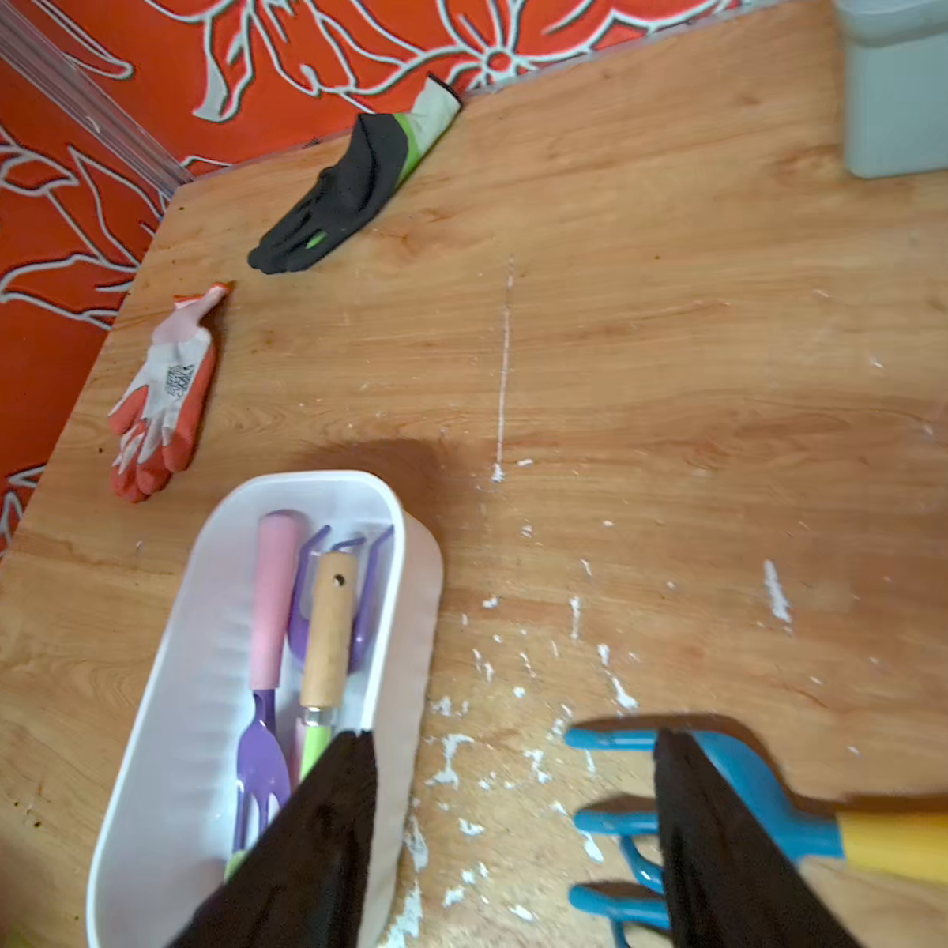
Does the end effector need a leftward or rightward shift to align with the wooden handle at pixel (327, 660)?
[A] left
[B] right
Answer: A
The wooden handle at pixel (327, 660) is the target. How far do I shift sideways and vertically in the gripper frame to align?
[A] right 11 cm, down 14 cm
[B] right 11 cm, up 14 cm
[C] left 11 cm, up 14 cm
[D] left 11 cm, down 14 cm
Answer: D
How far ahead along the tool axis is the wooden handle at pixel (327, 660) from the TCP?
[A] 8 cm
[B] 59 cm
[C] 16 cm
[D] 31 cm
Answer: C
